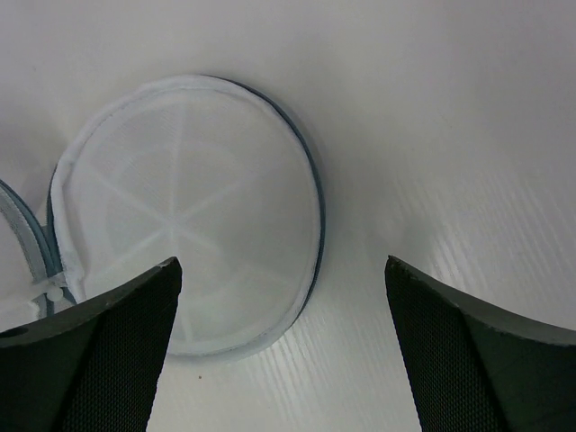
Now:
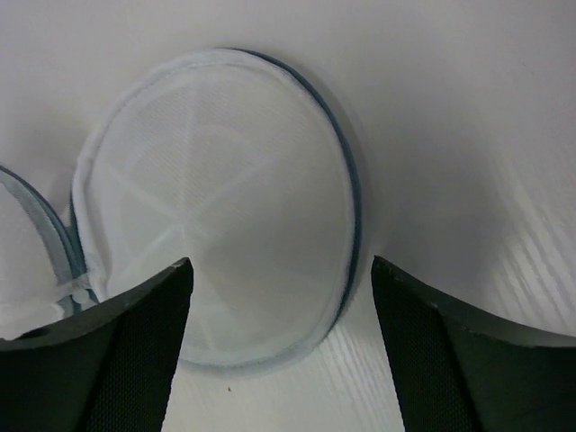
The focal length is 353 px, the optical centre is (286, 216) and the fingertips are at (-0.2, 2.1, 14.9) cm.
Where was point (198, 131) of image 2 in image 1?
[187, 146]
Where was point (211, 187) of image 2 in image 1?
[199, 195]
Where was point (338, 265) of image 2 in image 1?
[306, 265]
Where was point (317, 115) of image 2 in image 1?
[293, 142]
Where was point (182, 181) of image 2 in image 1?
[170, 188]
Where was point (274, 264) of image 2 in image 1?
[251, 264]
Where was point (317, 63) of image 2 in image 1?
[290, 97]
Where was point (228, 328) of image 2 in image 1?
[205, 321]
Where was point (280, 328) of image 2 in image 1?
[252, 319]
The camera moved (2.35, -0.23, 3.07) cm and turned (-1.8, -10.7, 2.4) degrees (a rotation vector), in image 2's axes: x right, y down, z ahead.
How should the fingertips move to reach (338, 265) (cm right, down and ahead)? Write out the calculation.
Same point in image 1: (306, 265)
Lens distortion: small
Without the rotation = (306, 265) rotated by (1.8, 10.7, -2.4) degrees = (375, 253)
Disparity in x = 375 - 338 = 37 px
Pixels from centre = 375 - 286 = 89 px
Depth = (focal length * move right - pixels from centre * move ahead) / disparity = (353 * 2.35 - 89 * 3.07) / 37 = (829.55 - 273.23) / 37 = 556.32 / 37 = 15.0 cm
Right of the camera = (x - centre x) * depth / focal length = (338 - 286) * 15.0 / 353 = 2.2 cm
Down from the camera = (y - centre y) * depth / focal length = (265 - 216) * 15.0 / 353 = 2.1 cm
From the fingertips = (right, down, depth) - fingertips = (2.2, 2.1, 15.0) - (-0.2, 2.1, 14.9) = (2.4, 0.0, 0.1) cm
Between the fingers? maybe
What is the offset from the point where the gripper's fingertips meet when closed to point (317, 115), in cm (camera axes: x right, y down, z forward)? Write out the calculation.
Same point in image 1: (293, 142)
Lens distortion: small
Without the rotation = (293, 142) rotated by (1.8, 10.7, -2.4) degrees = (357, 127)
Disparity in x = 357 - 317 = 40 px
Pixels from centre = 357 - 286 = 71 px
Depth = (focal length * move right - pixels from centre * move ahead) / disparity = (353 * 2.35 - 71 * 3.07) / 40 = (829.55 - 217.97) / 40 = 611.58 / 40 = 15.3 cm
Right of the camera = (x - centre x) * depth / focal length = (317 - 286) * 15.3 / 353 = 1.3 cm
Down from the camera = (y - centre y) * depth / focal length = (115 - 216) * 15.3 / 353 = -4.4 cm
From the fingertips = (right, down, depth) - fingertips = (1.3, -4.4, 15.3) - (-0.2, 2.1, 14.9) = (1.5, -6.5, 0.4) cm
Between the fingers? no
